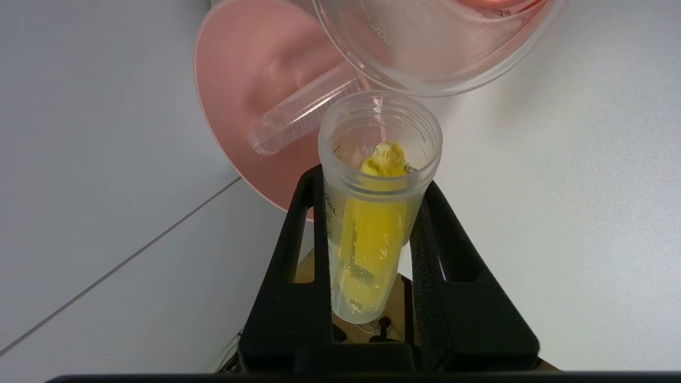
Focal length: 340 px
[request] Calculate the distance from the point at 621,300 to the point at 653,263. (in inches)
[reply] 1.6
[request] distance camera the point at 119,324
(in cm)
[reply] 36.4
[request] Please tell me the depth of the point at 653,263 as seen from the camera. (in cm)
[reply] 21.3
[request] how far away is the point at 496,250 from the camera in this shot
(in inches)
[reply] 10.8
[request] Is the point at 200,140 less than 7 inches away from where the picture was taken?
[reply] nope
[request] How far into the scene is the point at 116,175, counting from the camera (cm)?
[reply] 28.6
